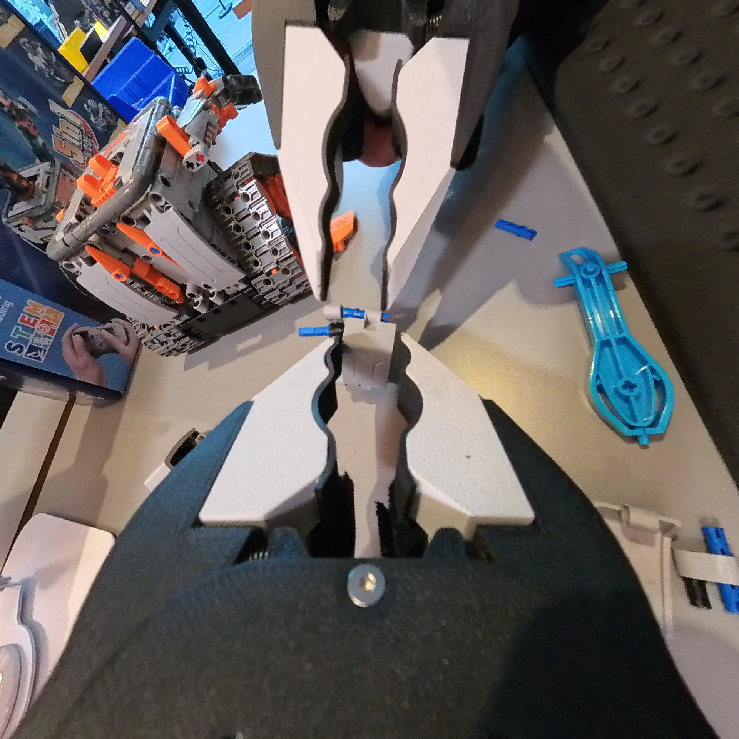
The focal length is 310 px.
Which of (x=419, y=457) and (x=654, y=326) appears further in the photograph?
(x=654, y=326)

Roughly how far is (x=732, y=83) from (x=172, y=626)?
0.267 meters

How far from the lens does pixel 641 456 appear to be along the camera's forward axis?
0.122 metres

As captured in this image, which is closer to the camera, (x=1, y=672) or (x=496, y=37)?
(x=496, y=37)

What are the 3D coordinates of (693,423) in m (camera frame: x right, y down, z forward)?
(0.124, 0.021, 0.119)

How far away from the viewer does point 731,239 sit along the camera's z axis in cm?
11.8

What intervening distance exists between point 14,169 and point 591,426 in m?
0.453

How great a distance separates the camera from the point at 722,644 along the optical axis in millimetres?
97

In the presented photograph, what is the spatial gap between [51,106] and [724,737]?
576 millimetres

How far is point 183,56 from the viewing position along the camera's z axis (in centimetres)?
285.8

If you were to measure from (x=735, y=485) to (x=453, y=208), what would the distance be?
0.193m

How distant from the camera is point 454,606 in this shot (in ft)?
0.153

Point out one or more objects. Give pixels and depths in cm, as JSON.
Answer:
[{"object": "grey-and-orange tracked vehicle model", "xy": [160, 239], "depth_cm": 17.5}, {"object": "blue axle", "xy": [354, 311], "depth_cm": 15.2}, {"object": "loose blue pin", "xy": [515, 229], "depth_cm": 17.6}, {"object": "small grey panel", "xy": [366, 361], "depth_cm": 15.0}]

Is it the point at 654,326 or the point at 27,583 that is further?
the point at 27,583

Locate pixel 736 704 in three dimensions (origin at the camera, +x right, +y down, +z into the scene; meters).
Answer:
(0.109, 0.099, 0.092)

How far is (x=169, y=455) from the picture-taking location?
184 millimetres

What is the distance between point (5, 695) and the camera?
0.690 feet

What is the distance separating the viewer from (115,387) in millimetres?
300
